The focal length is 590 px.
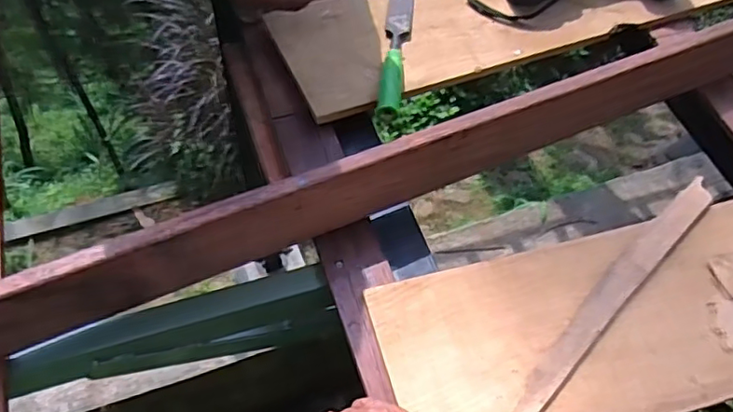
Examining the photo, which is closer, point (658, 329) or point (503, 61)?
point (658, 329)

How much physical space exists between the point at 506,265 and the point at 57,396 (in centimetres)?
252.2

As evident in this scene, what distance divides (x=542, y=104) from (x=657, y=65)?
0.164 metres

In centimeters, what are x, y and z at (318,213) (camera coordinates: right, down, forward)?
(-4.7, 0.9, 58.0)

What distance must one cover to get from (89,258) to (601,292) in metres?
0.465

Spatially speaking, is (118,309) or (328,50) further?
(328,50)

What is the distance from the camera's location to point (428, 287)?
56.5 cm

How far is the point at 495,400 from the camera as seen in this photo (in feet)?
1.652

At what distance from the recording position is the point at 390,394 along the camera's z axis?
51.5cm

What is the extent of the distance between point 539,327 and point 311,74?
0.390 metres

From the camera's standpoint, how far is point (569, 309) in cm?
56.1

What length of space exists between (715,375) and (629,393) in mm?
88

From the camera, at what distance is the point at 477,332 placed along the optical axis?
54.6 cm

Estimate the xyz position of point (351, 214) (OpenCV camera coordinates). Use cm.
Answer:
(-1.5, 1.0, 60.3)

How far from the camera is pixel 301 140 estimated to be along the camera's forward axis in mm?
683

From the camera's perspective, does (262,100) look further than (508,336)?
Yes

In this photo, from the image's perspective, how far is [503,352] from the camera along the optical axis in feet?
1.763

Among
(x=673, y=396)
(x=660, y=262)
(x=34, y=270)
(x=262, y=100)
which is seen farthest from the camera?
(x=262, y=100)

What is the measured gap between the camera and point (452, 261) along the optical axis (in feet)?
9.272

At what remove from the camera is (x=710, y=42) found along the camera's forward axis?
68.0 cm

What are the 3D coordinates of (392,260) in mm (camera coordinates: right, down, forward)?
(28, 59, 623)

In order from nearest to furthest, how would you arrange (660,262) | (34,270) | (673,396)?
(34,270) < (673,396) < (660,262)

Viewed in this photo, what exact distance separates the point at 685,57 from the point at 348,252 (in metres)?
0.438
